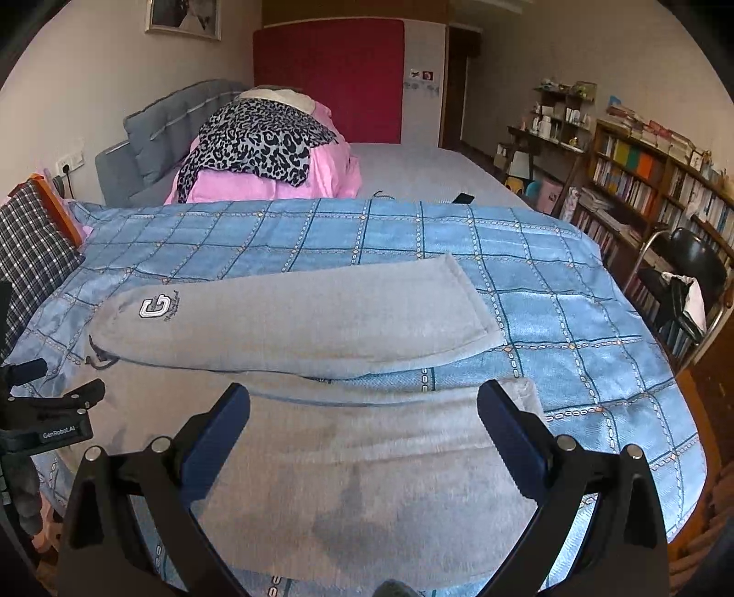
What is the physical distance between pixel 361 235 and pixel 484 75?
5.046 m

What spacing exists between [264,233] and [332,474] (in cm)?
53.6

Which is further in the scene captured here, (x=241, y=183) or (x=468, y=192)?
(x=468, y=192)

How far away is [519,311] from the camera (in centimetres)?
42.9

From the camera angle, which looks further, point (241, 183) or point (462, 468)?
point (241, 183)

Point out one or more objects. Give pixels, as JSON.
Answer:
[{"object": "black chair", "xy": [688, 285]}]

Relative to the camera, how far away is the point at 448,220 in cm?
63.9

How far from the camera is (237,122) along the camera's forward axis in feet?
3.300

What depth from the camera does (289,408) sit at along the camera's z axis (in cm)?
30.2

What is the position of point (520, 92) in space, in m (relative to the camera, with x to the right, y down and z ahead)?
(2.062, -2.760, 2.484)

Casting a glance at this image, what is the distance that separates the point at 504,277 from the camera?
0.511 m

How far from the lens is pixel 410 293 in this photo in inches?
18.71

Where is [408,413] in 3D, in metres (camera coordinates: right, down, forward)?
(0.052, 0.124, 0.303)

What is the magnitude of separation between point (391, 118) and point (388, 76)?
21.55 inches

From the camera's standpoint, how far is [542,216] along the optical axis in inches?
26.26

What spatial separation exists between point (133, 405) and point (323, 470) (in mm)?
276

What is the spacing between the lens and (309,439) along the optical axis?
0.272 m

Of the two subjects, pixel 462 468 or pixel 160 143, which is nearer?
pixel 462 468
